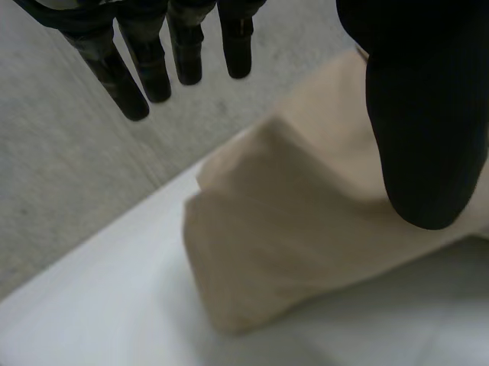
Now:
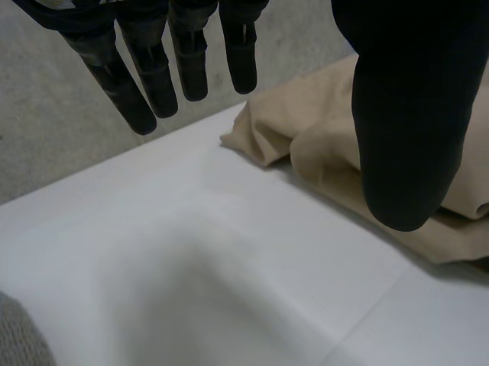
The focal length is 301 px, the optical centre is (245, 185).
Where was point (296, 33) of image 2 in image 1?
[291, 43]
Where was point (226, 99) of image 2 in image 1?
[234, 125]
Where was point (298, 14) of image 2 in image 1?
[289, 25]
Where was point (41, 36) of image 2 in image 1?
[45, 107]
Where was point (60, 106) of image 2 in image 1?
[73, 168]
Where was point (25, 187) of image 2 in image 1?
[54, 255]
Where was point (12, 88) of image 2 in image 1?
[26, 162]
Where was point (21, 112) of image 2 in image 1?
[38, 182]
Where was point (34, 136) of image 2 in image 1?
[53, 202]
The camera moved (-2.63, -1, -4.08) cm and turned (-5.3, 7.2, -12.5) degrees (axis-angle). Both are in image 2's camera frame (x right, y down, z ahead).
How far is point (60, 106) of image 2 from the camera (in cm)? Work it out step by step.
In image 1: (73, 168)
Lens distortion: small
With the camera's turn undone = (73, 168) rotated by (5.3, -7.2, 12.5) degrees = (28, 92)
Parallax in x = 28 - 60 = -32 px
Pixels from centre = 28 - 245 = -217 px
Depth = (focal length · move right - pixels from centre · move ahead) / parallax = (301 · (-2.63) - (-217) · (-4.08)) / (-32) = (-791.63 - 885.36) / (-32) = -1676.99 / (-32) = 52.4 cm
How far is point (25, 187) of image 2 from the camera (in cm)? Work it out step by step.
In image 1: (54, 255)
Lens distortion: small
With the camera's turn undone = (54, 255) rotated by (5.3, -7.2, 12.5) degrees = (-10, 181)
Parallax in x = -10 - 25 = -35 px
Pixels from centre = -10 - 245 = -255 px
Depth = (focal length · move right - pixels from centre · move ahead) / parallax = (301 · (-2.63) - (-255) · (-4.08)) / (-35) = (-791.63 - 1040.4) / (-35) = -1832.03 / (-35) = 52.3 cm
